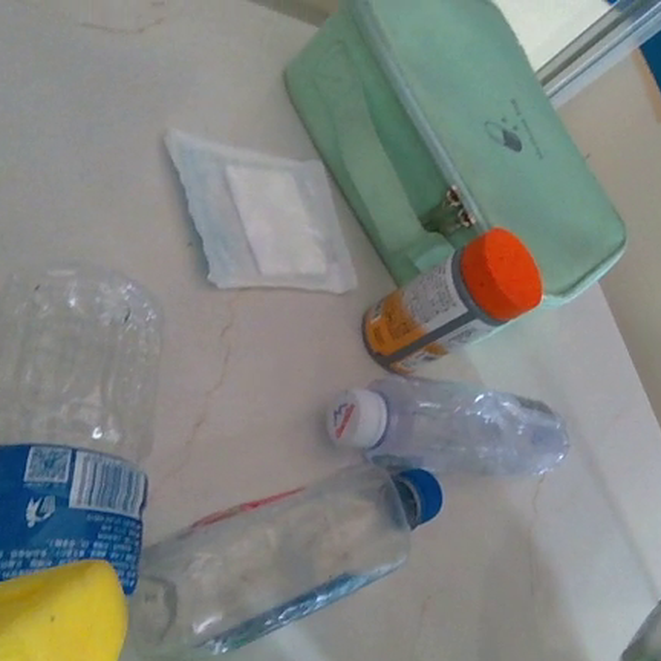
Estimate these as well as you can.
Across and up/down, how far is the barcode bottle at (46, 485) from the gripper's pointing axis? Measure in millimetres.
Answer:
Left by 116 mm, down by 42 mm.
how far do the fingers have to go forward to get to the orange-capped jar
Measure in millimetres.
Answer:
245 mm.
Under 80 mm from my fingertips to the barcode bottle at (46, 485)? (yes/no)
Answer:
No.
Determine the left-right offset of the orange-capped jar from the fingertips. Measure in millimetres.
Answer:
Right by 38 mm.
